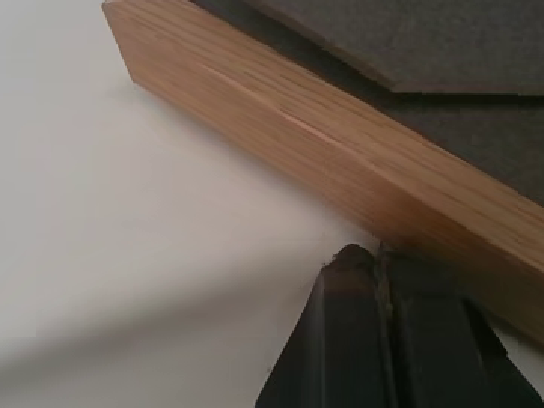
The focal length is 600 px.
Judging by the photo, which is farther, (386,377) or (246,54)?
(246,54)

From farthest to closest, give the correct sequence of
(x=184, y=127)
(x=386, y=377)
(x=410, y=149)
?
(x=184, y=127), (x=410, y=149), (x=386, y=377)

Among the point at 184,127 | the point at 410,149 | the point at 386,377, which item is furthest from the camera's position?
the point at 184,127

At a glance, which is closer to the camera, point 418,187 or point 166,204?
point 418,187

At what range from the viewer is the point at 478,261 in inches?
3.18

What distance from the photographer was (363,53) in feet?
0.285

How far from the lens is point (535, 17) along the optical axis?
92mm

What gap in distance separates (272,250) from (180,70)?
0.033 metres

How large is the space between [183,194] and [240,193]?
1.0 centimetres

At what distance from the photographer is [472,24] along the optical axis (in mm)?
91

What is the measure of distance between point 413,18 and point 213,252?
5.0 cm

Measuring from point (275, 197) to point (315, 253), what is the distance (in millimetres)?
13

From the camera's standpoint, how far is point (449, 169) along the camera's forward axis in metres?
0.082

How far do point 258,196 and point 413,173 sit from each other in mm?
34

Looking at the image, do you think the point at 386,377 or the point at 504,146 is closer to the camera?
the point at 386,377

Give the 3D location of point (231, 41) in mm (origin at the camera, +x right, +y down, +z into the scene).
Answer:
(-6, -25, 95)

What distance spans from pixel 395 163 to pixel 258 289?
0.107ft

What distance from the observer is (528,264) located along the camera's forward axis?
7.5cm

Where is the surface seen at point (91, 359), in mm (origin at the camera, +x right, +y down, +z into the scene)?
(-28, 24, 95)

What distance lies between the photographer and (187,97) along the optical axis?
102mm

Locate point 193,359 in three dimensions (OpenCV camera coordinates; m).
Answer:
(-0.012, 0.024, 0.094)

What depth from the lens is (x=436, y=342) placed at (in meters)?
0.064

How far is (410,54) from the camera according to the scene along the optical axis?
0.087 meters
